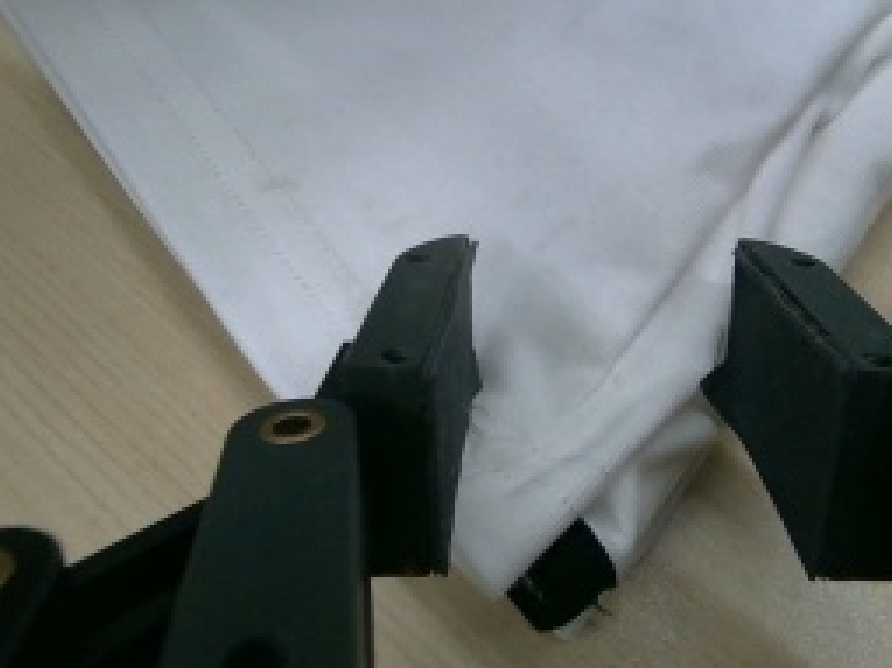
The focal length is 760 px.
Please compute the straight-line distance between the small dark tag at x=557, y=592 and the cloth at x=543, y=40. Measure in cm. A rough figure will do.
10 cm
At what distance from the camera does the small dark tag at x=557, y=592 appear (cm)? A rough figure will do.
9 cm
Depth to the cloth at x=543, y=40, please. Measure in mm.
149 mm
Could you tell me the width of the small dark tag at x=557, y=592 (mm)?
13 mm
